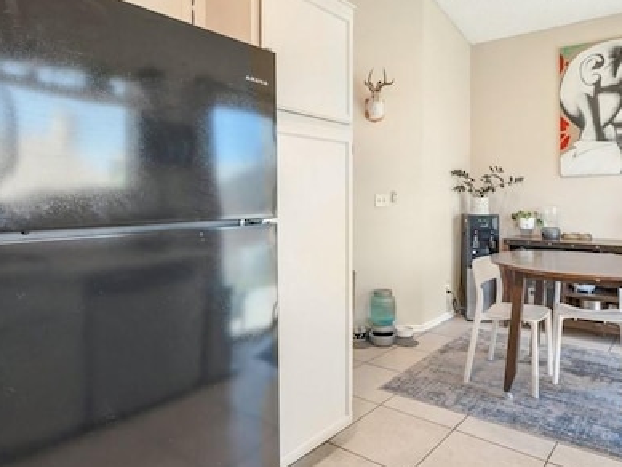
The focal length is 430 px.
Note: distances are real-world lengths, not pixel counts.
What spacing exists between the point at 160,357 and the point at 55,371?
0.23m

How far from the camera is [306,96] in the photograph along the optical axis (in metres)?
1.92

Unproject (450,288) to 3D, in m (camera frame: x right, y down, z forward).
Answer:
(1.44, 0.56, 4.29)

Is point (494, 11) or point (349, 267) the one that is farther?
point (494, 11)

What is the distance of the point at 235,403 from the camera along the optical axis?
140 cm

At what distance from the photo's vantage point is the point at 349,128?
213 centimetres

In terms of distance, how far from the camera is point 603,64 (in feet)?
11.7

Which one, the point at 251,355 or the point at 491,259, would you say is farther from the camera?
the point at 491,259

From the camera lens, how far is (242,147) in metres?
1.37

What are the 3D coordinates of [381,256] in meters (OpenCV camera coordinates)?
(0.65, 0.20, 3.85)

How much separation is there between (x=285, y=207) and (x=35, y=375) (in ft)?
3.43

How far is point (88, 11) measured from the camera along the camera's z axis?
1038mm

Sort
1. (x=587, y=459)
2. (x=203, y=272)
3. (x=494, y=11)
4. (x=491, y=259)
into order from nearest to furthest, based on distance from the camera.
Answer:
(x=203, y=272)
(x=587, y=459)
(x=491, y=259)
(x=494, y=11)

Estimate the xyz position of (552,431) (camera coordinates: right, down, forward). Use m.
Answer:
(1.28, 1.04, 2.20)

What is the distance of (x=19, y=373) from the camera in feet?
3.27

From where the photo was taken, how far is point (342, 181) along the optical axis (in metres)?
2.12

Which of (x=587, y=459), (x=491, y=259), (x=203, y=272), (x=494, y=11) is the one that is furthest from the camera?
(x=494, y=11)

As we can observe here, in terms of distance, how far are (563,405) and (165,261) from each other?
242 centimetres

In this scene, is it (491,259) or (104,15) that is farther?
(491,259)

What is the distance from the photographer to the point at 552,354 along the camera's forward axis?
2731mm

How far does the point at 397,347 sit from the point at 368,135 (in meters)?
1.84

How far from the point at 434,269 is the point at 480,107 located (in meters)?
1.90

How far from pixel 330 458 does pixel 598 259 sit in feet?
6.69
